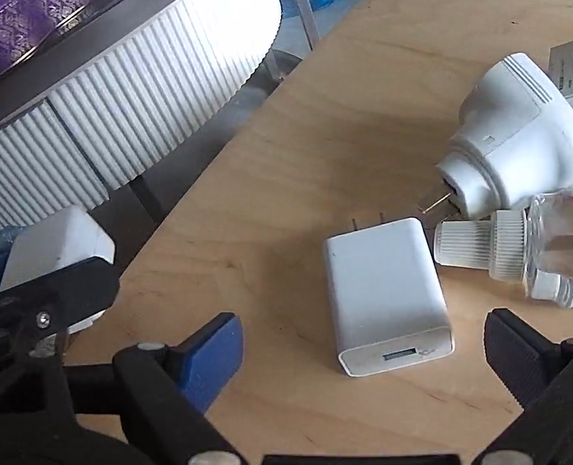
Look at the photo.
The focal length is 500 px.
<question>Is pixel (x=146, y=61) less than 30 cm away from where the picture was taken? Answer yes or no.</question>
<answer>No.</answer>
<question>Say the depth of pixel (x=532, y=277). Round it.</question>
<answer>From where the picture was taken, pixel (x=532, y=277) is about 16 cm away.</answer>
<question>Now determine: pixel (x=268, y=120) or pixel (x=151, y=48), which is farther from the camera?</question>
<answer>Comparing how far pixel (x=268, y=120) and pixel (x=151, y=48) are from the camera, the farther is pixel (x=151, y=48).</answer>
<question>What's the camera's distance to pixel (x=264, y=422)? Round it.</question>
<answer>The range from the camera to pixel (x=264, y=422) is 18 cm.</answer>
<question>Q: distance between pixel (x=264, y=422) and pixel (x=146, y=61)? Round it.</question>
<answer>Pixel (x=146, y=61) lies at a distance from pixel (x=264, y=422) of about 40 cm.</answer>
<question>Along the viewing direction, how far away is pixel (x=273, y=363)? Round it.</question>
<answer>In this image, the depth of pixel (x=273, y=363) is roughly 20 cm.</answer>
